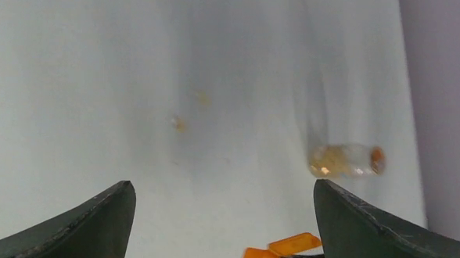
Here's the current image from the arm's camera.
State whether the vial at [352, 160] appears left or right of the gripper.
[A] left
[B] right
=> B
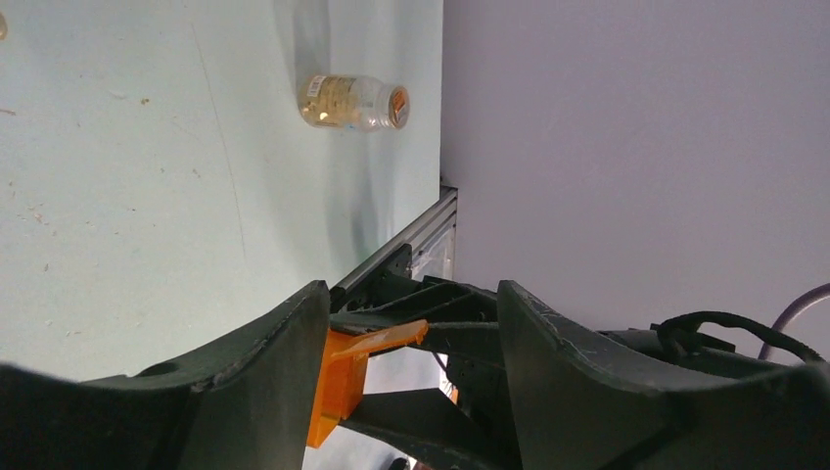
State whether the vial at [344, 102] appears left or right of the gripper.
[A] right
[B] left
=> B
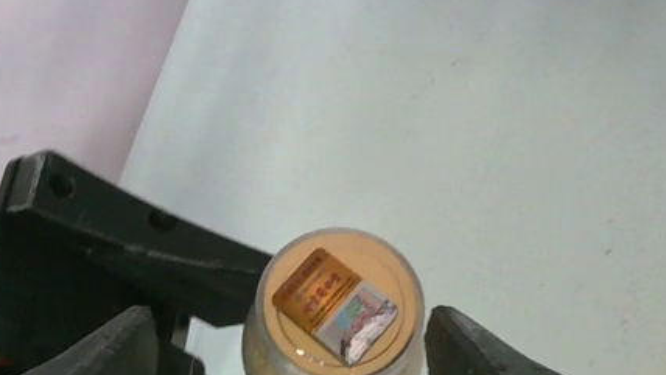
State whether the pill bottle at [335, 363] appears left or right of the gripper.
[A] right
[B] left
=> A
